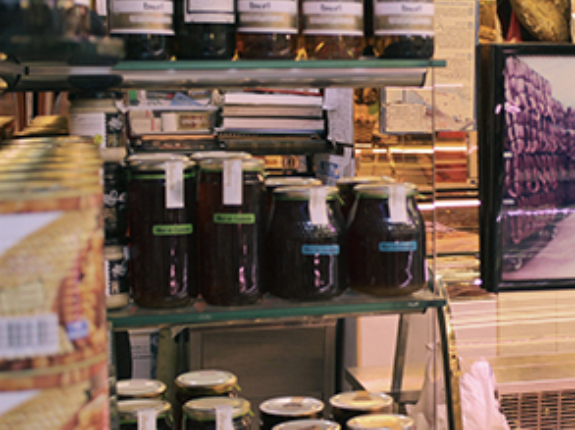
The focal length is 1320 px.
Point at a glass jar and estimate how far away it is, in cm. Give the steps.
Pixel: (161, 230)
Endpoints: (161, 156), (163, 307)
Size in pixels = √((163 − 161)² + (307 − 156)²) = 151 px
Physical size ≈ 17.6 cm
Depth = focal length × physical size / size in pixels = 1320 × 17.6 / 151 = 153.9 cm
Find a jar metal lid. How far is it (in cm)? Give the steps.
Pixel: (212, 405)
Endpoints: (185, 409), (248, 405)
Size in pixels = √((248 − 185)² + (409 − 405)²) = 63 px
Physical size ≈ 7.8 cm
Depth = focal length × physical size / size in pixels = 1320 × 7.8 / 63 = 163.4 cm
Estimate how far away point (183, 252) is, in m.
1.53
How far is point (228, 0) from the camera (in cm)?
151.9
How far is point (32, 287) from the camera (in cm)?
106.5
